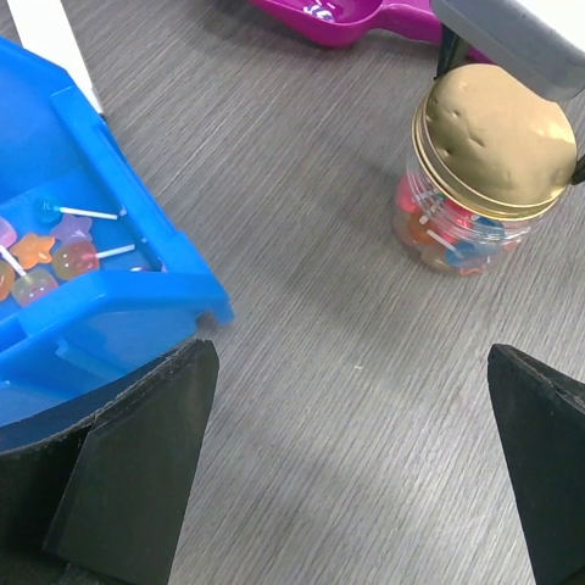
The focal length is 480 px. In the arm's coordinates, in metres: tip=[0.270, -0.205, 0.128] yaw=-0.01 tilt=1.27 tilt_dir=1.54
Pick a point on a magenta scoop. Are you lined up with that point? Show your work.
Magenta scoop: at (332, 23)
Spot straight below the gripper: (333, 411)
Error right in the image ~ -0.008 m
Error up in the image ~ 0.236 m
Image right, in the arm's axes = (cos(yaw), sin(yaw)) = (cos(-0.01), sin(-0.01)) = (1.000, -0.010)
Image up, in the arm's axes = (-sin(yaw), cos(yaw)) = (0.010, 1.000)
Move = error right * image right + error up * image up = -0.008 * (1.000, -0.010) + 0.236 * (0.010, 1.000) = (-0.006, 0.236) m
New position = tip + move = (0.270, -0.205) + (-0.006, 0.236) = (0.264, 0.031) m
Distance to move = sqrt((-0.006)**2 + 0.236**2) = 0.236 m
Lined up (within 0.02 m)? 0.236 >= 0.02, so no
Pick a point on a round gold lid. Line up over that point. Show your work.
Round gold lid: at (495, 145)
Spot straight below the gripper: (333, 411)
Error right in the image ~ 0.068 m
Error up in the image ~ 0.108 m
Image right, in the arm's axes = (cos(yaw), sin(yaw)) = (cos(-0.01), sin(-0.01)) = (1.000, -0.010)
Image up, in the arm's axes = (-sin(yaw), cos(yaw)) = (0.010, 1.000)
Move = error right * image right + error up * image up = 0.068 * (1.000, -0.010) + 0.108 * (0.010, 1.000) = (0.069, 0.107) m
New position = tip + move = (0.270, -0.205) + (0.069, 0.107) = (0.339, -0.098) m
Distance to move = sqrt(0.069**2 + 0.107**2) = 0.127 m
Lined up to begin with (within 0.02 m)? 0.127 >= 0.02, so no
